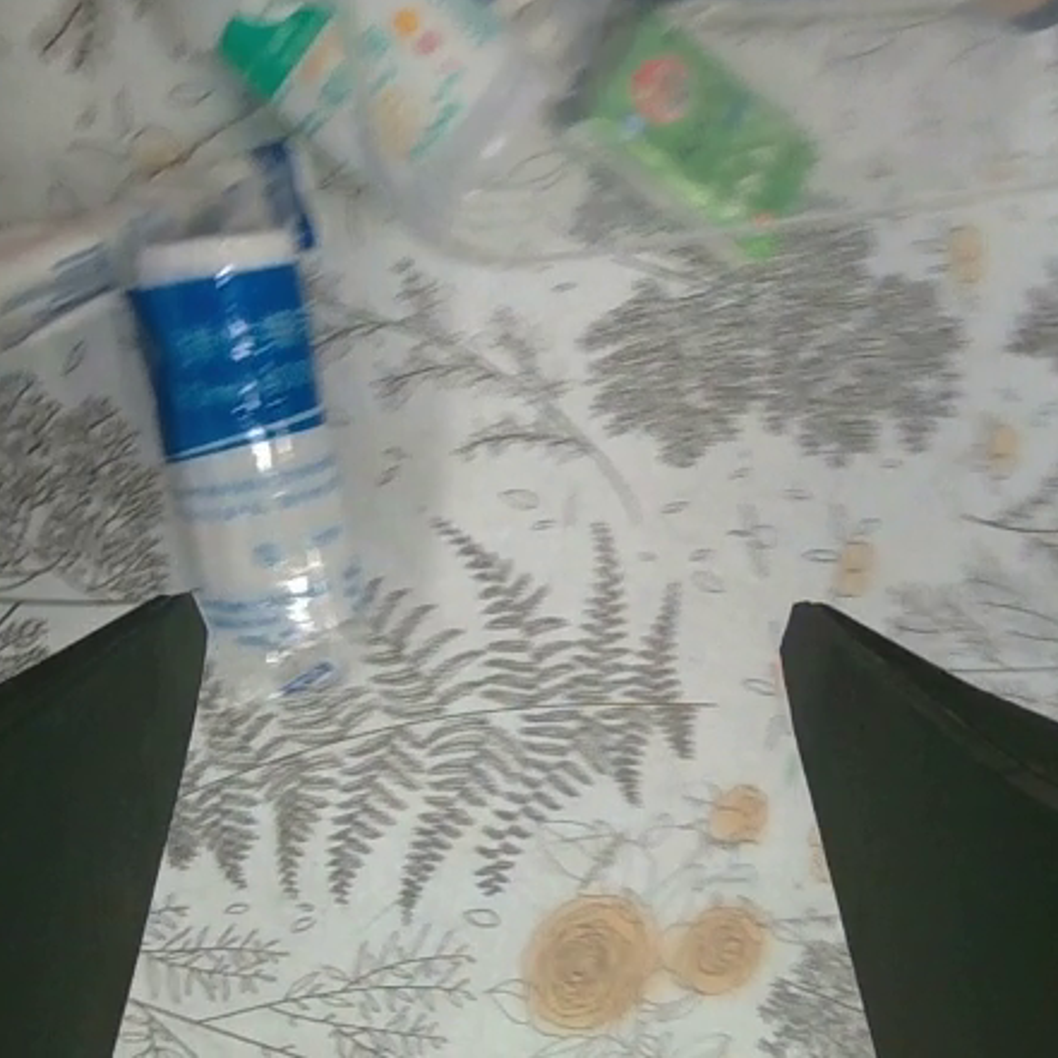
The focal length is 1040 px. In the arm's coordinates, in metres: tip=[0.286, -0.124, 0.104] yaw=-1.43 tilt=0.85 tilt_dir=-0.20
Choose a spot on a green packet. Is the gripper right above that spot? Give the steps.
Green packet: pixel (713, 152)
Spot straight below the gripper: (350, 537)
Error right in the image ≈ 0.084 m
Error up in the image ≈ 0.091 m
Image right, in the arm's axes = (cos(yaw), sin(yaw)) = (cos(-1.43), sin(-1.43)) = (0.140, -0.990)
Image up, in the arm's axes = (-sin(yaw), cos(yaw)) = (0.990, 0.140)
Move = error right · image right + error up · image up = 0.084 · (0.140, -0.990) + 0.091 · (0.990, 0.140) = (0.102, -0.070) m
Goal = tip + move = (0.286, -0.124) + (0.102, -0.070) = (0.388, -0.194) m
Distance to move = √(0.102² + (-0.070)²) = 0.124 m
Lined up (within 0.02 m)? 0.124 ≥ 0.02, so no
